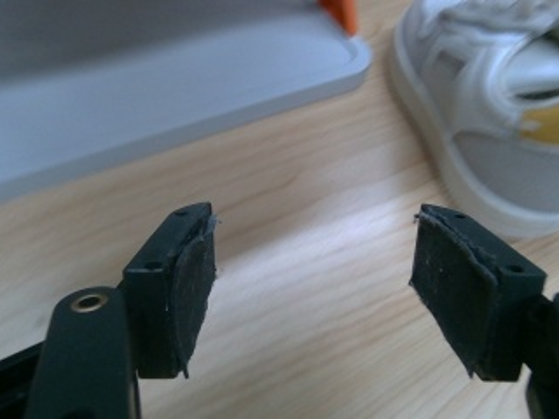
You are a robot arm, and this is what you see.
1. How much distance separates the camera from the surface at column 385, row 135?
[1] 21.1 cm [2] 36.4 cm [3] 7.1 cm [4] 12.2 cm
[1]
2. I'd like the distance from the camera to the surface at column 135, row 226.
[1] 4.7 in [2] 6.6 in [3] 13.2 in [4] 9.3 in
[2]
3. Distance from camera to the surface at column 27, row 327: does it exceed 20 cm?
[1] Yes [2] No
[2]
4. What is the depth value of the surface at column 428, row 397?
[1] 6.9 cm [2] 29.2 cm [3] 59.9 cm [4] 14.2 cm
[4]
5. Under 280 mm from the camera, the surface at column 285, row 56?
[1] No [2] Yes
[2]
